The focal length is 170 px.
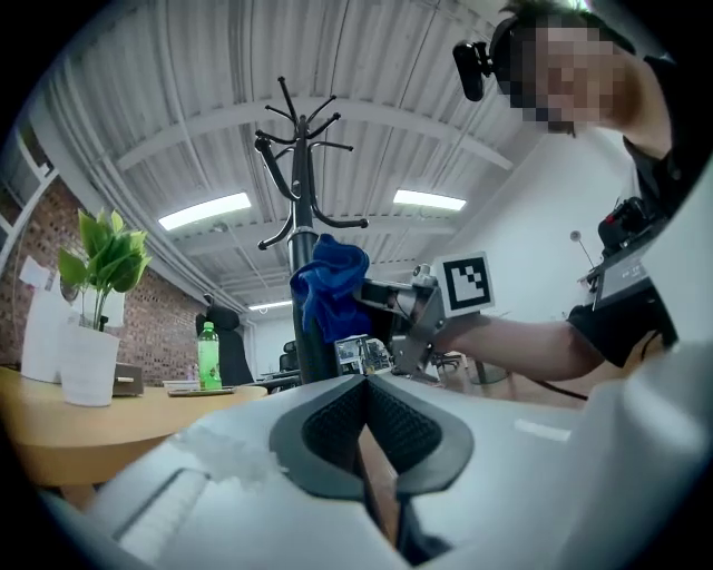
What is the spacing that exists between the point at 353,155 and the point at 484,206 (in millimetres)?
2479

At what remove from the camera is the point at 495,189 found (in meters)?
2.221

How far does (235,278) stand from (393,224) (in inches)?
136.33

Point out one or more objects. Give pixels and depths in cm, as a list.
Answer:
- pole (303, 335): 18.2 cm

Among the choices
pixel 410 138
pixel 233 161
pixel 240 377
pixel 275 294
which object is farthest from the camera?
pixel 275 294

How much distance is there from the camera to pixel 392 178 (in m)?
2.191

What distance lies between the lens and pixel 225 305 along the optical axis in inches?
139.35

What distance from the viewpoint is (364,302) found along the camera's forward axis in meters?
0.188

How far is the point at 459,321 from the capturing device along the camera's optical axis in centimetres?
17.8

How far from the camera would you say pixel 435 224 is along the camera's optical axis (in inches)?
120.96

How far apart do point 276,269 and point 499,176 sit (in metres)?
4.677

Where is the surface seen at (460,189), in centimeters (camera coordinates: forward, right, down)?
(255.2, 176.8, -186.2)

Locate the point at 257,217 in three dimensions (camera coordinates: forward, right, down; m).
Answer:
(2.192, -1.607, -1.125)

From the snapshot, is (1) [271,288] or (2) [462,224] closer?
(2) [462,224]

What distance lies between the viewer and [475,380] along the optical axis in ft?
6.144

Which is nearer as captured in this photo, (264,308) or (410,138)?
(410,138)

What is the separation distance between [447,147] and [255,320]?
5.878m

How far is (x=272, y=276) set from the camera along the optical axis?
10.608ft
